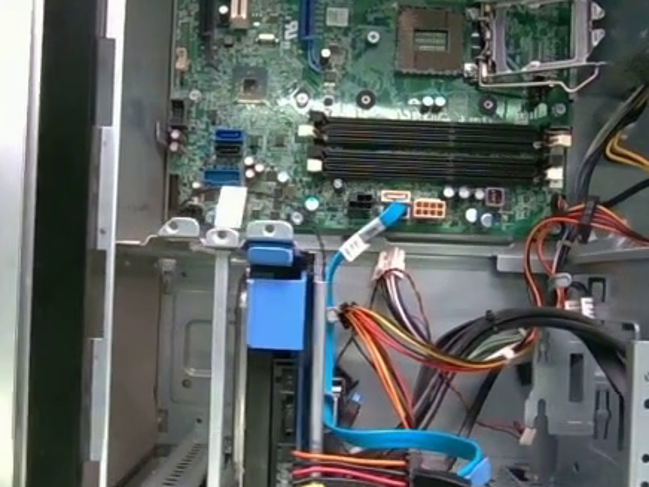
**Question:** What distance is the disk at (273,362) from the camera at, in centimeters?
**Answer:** 22.2 cm

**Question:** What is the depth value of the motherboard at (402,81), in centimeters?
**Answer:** 36.7 cm

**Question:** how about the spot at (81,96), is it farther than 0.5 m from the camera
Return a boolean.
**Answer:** false

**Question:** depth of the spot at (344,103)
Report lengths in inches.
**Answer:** 14.4 in

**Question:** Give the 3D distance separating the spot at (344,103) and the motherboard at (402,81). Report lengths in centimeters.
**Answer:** 3.8 cm

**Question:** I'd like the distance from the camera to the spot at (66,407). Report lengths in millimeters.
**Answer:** 200 mm

